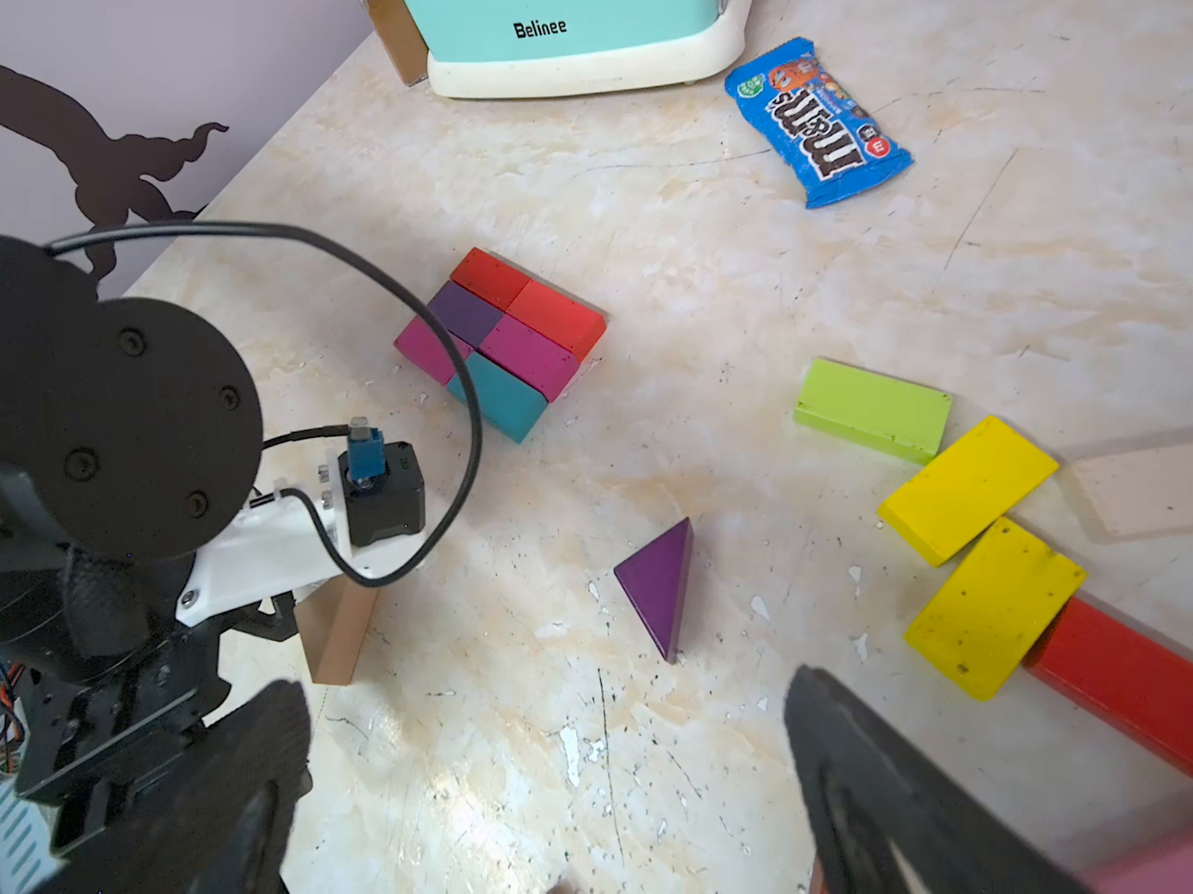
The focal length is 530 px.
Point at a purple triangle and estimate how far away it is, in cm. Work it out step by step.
Position in the image: (660, 582)
Endpoints: (619, 581), (685, 591)
Size in the image = √((685 - 619)² + (591 - 581)²) = 67 px
Physical size ≈ 2.9 cm
Distance = focal length · physical size / size in the image = 530 · 2.9 / 67 = 22.9 cm
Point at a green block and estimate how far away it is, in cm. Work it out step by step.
Position in the image: (875, 408)
Endpoints: (862, 445), (884, 375)
Size in the image = √((884 - 862)² + (445 - 375)²) = 73 px
Physical size ≈ 3.4 cm
Distance = focal length · physical size / size in the image = 530 · 3.4 / 73 = 24.7 cm
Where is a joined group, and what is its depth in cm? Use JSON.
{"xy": [502, 336], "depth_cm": 34.4}
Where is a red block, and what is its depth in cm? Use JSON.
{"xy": [1160, 701], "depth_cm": 18.1}
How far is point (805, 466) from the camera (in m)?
0.265
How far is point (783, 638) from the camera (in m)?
0.236
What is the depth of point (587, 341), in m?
0.325
